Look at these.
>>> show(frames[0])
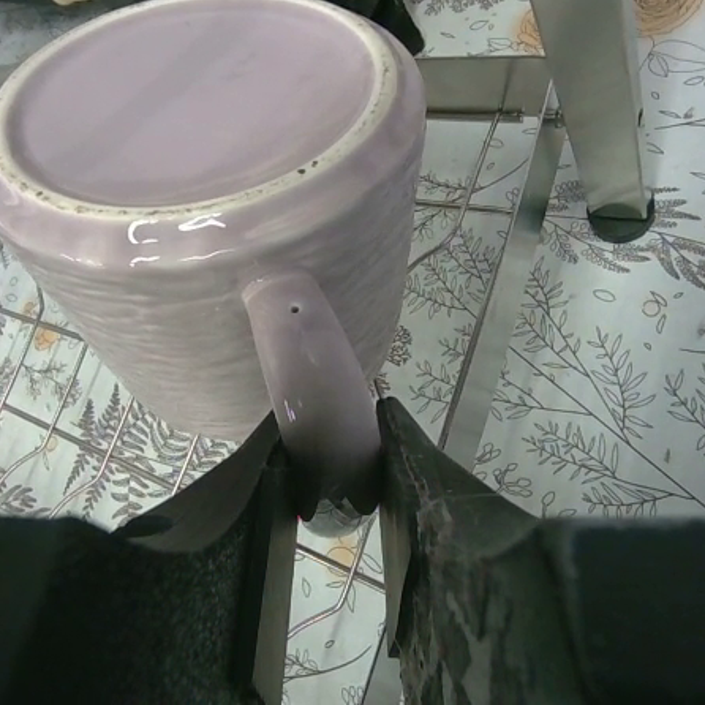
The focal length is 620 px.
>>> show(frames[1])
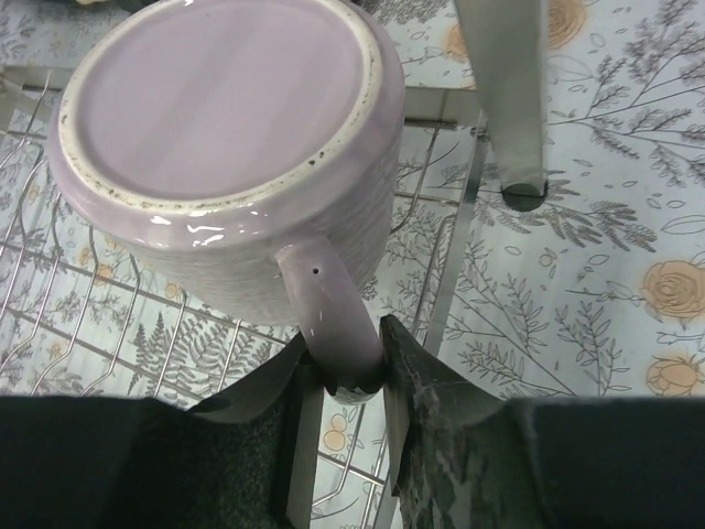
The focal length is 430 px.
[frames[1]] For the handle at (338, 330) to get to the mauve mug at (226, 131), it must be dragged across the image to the left.
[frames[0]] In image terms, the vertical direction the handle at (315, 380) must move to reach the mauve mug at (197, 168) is up.
